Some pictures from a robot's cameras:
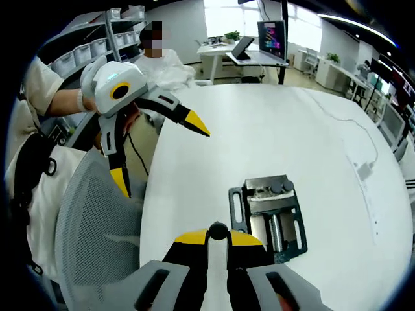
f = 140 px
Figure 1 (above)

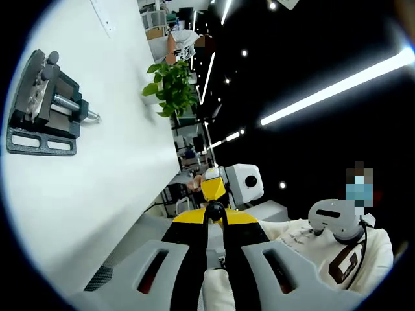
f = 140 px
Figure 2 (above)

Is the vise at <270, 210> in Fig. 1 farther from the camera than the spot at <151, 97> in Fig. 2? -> No
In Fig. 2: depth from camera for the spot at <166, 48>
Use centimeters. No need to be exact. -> 120 cm
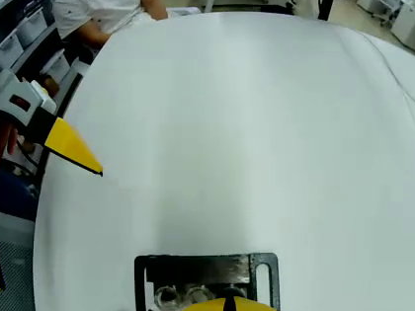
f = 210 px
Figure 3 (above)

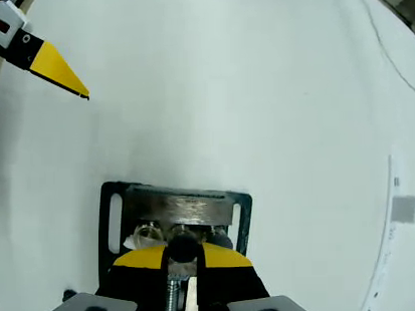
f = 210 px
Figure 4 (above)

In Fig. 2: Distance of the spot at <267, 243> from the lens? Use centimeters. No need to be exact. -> 6 cm
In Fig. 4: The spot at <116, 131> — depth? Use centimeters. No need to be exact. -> 18 cm
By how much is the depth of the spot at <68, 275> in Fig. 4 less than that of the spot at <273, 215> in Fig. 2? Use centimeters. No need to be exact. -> 266 cm
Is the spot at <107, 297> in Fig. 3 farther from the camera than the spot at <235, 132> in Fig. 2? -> No
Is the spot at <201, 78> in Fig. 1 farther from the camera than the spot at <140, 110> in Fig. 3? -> Yes
